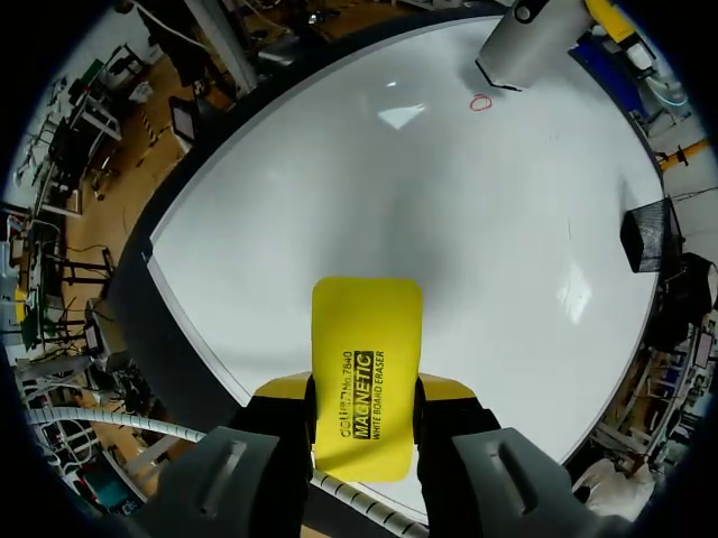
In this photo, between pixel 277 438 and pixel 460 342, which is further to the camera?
pixel 460 342

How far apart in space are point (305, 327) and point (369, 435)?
0.108 metres

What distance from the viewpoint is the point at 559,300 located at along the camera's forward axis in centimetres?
17.2

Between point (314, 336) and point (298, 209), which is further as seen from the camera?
point (298, 209)

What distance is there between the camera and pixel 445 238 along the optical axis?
0.177 m

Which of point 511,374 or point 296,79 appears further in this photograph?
point 296,79

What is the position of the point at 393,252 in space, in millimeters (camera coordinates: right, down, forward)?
(21, -16, 178)

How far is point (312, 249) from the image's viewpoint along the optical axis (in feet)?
0.587

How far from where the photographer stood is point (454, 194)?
0.179 m

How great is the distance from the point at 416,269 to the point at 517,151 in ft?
0.552

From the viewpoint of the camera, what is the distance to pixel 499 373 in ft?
0.560

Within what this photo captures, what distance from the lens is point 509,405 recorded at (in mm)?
168

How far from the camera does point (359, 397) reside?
0.282 ft

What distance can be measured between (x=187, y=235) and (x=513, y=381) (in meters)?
0.338

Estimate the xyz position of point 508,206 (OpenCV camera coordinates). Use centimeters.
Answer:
(12.9, -6.0, 17.8)

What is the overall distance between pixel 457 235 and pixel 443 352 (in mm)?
93

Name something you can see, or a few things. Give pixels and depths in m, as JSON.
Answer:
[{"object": "eraser", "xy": [367, 376], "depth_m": 0.087}]

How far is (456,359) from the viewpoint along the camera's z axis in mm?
173
